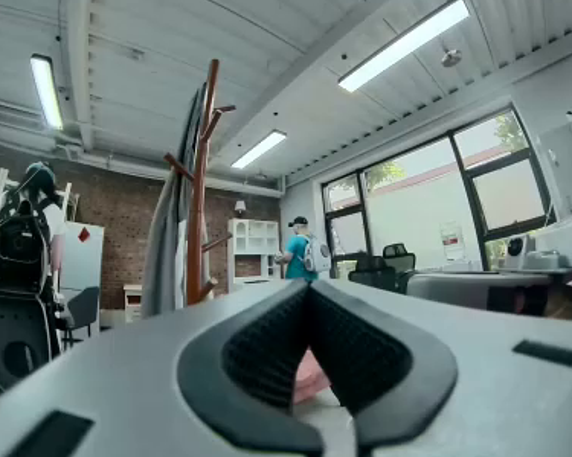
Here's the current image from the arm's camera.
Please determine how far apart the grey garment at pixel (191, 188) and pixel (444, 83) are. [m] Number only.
3.0
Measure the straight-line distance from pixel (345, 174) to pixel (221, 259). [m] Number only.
2.6
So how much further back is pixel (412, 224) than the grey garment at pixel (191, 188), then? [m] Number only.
2.5
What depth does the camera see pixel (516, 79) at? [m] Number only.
1.6
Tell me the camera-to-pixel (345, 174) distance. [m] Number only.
4.0
